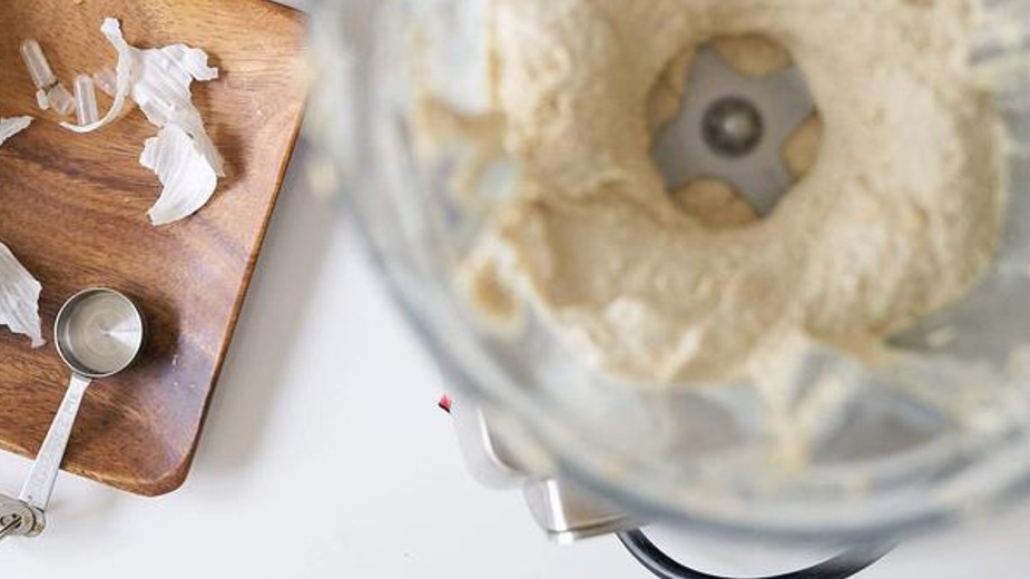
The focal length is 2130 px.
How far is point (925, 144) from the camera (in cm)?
61.5
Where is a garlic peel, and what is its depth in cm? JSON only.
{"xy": [116, 80], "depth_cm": 78.4}
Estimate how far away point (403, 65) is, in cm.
59.6
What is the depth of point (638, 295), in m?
0.61
